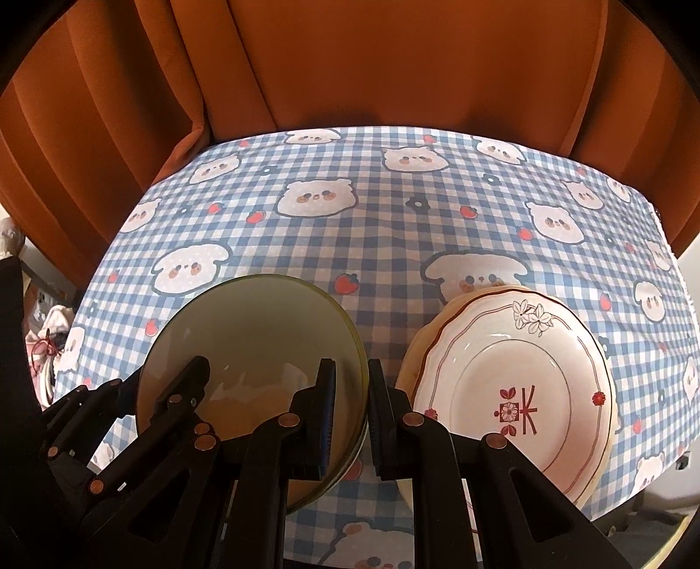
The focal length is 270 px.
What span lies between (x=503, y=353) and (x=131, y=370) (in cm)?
35.6

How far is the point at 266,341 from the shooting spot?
0.484ft

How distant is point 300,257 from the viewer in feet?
0.88

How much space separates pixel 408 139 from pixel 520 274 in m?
0.29

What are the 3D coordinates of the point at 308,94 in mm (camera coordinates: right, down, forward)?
(-67, -349, 356)

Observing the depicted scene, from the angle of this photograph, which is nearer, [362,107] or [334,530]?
[334,530]

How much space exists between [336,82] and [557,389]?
49.7 centimetres

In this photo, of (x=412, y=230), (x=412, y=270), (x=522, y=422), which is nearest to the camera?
(x=522, y=422)

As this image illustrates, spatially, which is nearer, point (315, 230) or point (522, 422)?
point (522, 422)

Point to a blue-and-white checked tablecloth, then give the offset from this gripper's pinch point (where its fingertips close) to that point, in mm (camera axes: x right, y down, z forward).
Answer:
[385, 245], offset (37, -92, 140)

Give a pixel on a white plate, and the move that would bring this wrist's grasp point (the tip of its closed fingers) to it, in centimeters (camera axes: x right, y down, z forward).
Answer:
[516, 394], offset (12.3, 3.3, 3.3)

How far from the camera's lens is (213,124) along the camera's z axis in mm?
384

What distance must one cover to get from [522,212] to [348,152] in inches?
10.44

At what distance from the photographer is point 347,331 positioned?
119mm

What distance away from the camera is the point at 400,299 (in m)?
0.24

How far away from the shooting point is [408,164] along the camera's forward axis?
34.4 cm

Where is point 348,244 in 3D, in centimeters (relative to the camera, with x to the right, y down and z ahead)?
(0.1, -5.8, 27.4)

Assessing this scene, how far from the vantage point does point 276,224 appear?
29.7 centimetres

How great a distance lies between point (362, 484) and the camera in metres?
0.17
